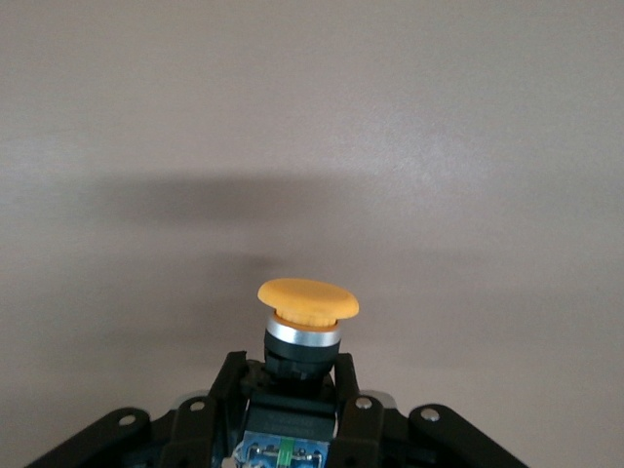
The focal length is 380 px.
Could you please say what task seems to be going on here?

Holding or moving a push-button switch

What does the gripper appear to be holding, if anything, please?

A push button with a mushroom-shaped cap

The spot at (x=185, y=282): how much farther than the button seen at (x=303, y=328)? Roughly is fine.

4 inches

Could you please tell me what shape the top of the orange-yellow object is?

Its top is round and slightly domed, like a mushroom cap.

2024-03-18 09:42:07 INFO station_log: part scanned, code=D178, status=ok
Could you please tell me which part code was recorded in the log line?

The recorded part code is D178.

